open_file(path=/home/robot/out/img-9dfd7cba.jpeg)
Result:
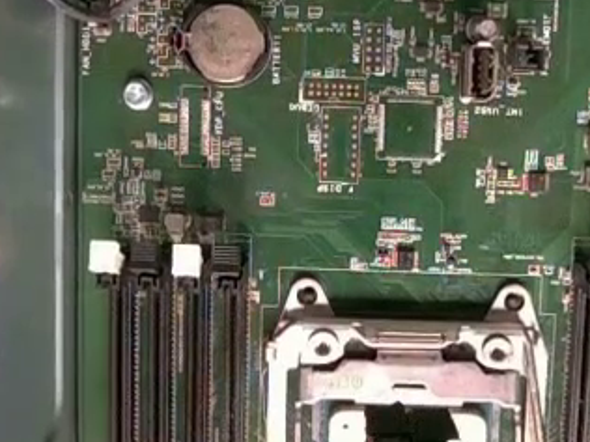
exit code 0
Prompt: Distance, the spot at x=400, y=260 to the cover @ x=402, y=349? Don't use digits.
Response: One inch.

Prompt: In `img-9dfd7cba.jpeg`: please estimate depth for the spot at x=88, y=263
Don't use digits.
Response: Eight inches.

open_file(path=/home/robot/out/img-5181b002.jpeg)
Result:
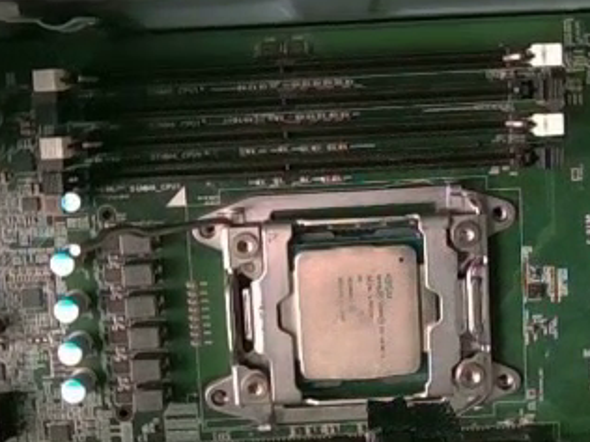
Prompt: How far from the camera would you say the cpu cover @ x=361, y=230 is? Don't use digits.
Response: Nine inches.

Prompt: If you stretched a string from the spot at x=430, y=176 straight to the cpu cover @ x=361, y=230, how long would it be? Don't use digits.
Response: One inch.

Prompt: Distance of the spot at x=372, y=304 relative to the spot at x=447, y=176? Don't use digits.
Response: Two inches.

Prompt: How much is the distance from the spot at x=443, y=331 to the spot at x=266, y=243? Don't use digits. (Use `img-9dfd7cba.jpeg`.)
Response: Two inches.

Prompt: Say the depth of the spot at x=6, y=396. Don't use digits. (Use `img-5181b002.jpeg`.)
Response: Ten inches.

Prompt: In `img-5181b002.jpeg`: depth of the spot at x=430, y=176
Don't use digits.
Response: Nine inches.

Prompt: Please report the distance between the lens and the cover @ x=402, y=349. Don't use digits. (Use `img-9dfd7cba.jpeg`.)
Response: Eight inches.

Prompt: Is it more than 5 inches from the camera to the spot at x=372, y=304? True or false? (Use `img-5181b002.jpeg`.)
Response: True.

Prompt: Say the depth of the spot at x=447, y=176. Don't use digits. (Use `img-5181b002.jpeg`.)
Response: Nine inches.

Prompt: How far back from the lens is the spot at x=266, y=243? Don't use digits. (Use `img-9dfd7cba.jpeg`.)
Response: Eight inches.

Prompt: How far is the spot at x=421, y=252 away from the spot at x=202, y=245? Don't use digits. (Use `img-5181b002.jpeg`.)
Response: Three inches.

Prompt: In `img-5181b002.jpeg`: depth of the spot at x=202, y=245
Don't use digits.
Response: Ten inches.

